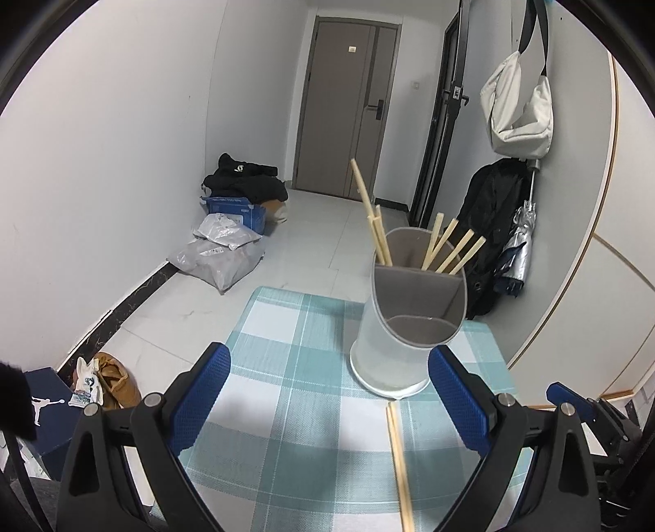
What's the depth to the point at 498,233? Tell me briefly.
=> Roughly 48.6 cm.
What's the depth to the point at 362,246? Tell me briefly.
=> Roughly 163.2 cm.
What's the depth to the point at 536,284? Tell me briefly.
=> Roughly 42.5 cm.
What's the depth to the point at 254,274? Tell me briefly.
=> Roughly 120.9 cm.
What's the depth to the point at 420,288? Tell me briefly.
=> Roughly 27.0 cm.
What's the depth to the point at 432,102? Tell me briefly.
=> Roughly 182.2 cm.
